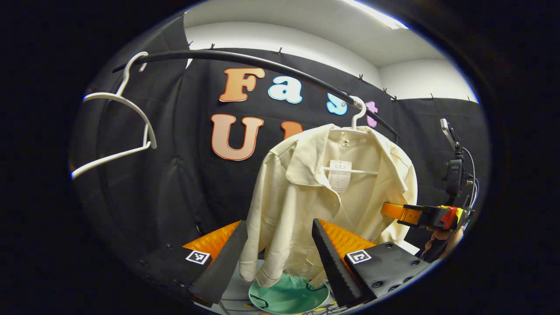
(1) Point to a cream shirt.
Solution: <306, 188>
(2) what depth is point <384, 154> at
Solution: It's 232 millimetres away.
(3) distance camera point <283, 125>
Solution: Roughly 870 millimetres.
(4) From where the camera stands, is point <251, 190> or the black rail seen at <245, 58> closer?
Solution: Looks like the black rail seen at <245, 58>.
